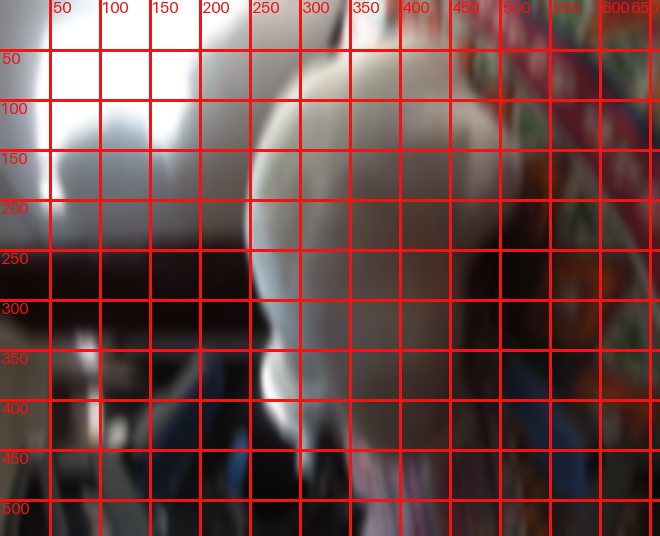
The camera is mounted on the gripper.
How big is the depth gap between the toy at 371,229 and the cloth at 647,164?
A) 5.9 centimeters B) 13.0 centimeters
A
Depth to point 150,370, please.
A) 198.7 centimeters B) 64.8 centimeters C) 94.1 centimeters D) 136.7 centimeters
A
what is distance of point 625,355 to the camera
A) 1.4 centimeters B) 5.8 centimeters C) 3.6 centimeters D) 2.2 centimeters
B
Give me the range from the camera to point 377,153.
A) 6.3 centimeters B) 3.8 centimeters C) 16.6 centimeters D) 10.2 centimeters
D
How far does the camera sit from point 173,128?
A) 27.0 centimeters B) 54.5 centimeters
B
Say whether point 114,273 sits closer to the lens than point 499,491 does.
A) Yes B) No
B
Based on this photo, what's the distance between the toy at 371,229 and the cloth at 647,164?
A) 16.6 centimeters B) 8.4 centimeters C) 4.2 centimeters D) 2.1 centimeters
B
